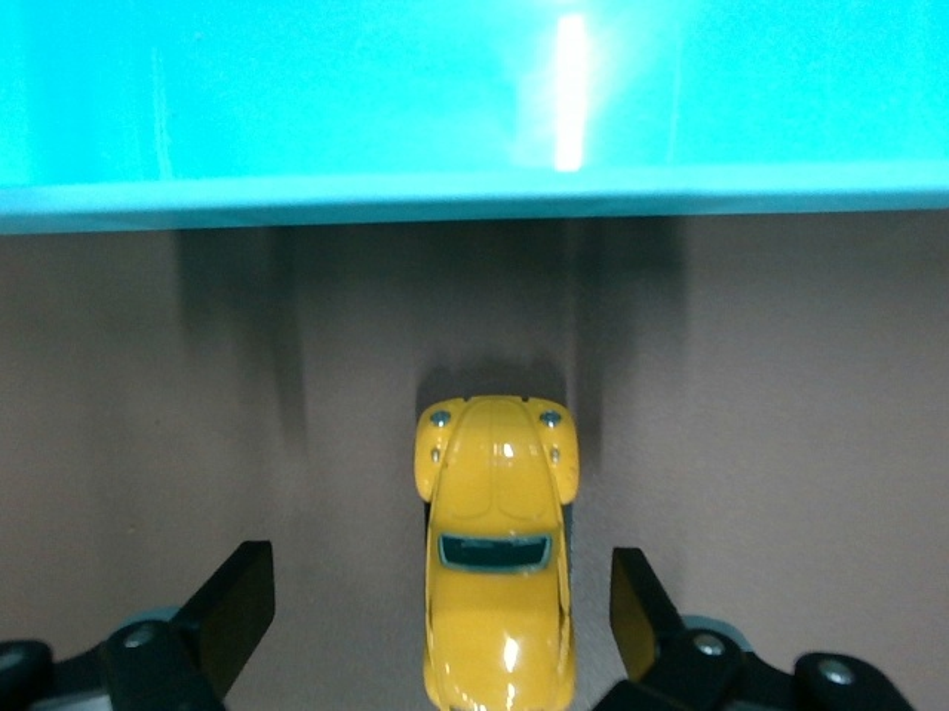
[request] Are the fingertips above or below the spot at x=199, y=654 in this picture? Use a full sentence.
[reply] In the picture, the fingertips are above the spot at x=199, y=654.
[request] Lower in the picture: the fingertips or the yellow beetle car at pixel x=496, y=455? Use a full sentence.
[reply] In the picture, the fingertips appear lower than the yellow beetle car at pixel x=496, y=455.
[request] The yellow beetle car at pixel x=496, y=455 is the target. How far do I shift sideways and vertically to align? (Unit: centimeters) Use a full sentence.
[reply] The gripper is lined up with the yellow beetle car at pixel x=496, y=455 once it moves 1.5 cm right and 3.7 cm up.
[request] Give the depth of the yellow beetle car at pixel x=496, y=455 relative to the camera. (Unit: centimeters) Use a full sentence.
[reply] Seen from the camera, the yellow beetle car at pixel x=496, y=455 lies at a depth of 15.8 cm.
